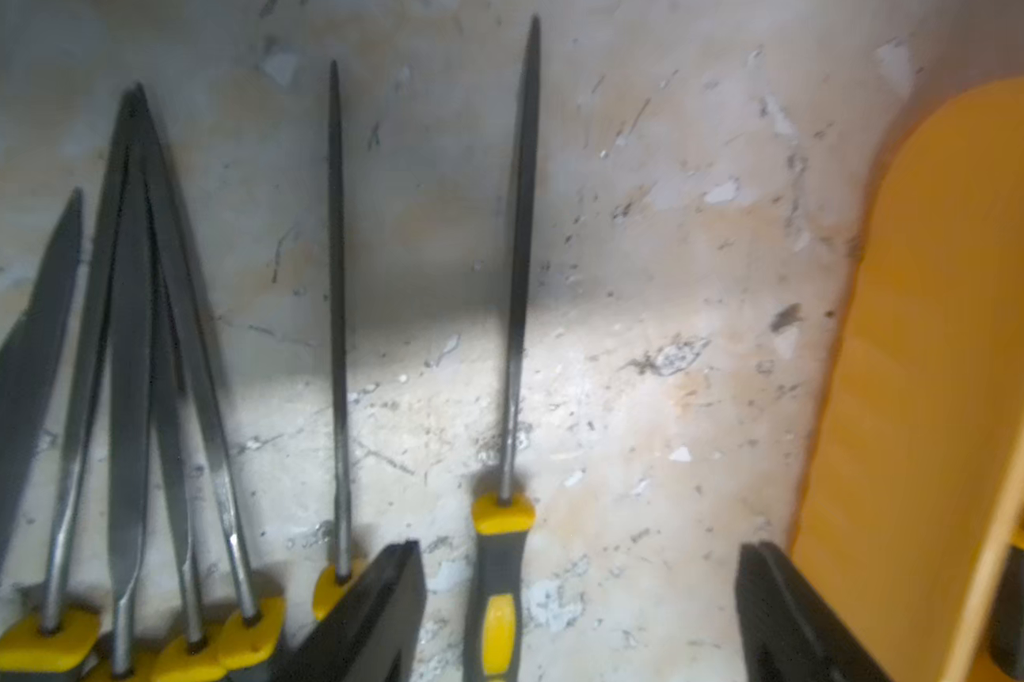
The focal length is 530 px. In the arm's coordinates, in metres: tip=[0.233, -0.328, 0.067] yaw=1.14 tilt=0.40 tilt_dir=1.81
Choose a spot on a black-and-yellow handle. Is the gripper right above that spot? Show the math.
Black-and-yellow handle: at (1018, 627)
Where the gripper would land: (527, 411)
Gap right in the picture ≈ 0.183 m
Gap up in the picture ≈ -0.104 m
Picture right, in the arm's axes = (cos(yaw), sin(yaw)) = (cos(1.14), sin(1.14)) = (0.418, 0.909)
Picture up, in the arm's axes = (-sin(yaw), cos(yaw)) = (-0.909, 0.418)
Move = gap right × picture right + gap up × picture up = 0.183 × (0.418, 0.909) + (-0.104) × (-0.909, 0.418) = (0.171, 0.123) m
Target = tip + move = (0.233, -0.328) + (0.171, 0.123) = (0.404, -0.205) m
Distance to move = √(0.171² + 0.123²) = 0.211 m
Lined up (within 0.02 m)? 0.211 ≥ 0.02, so no
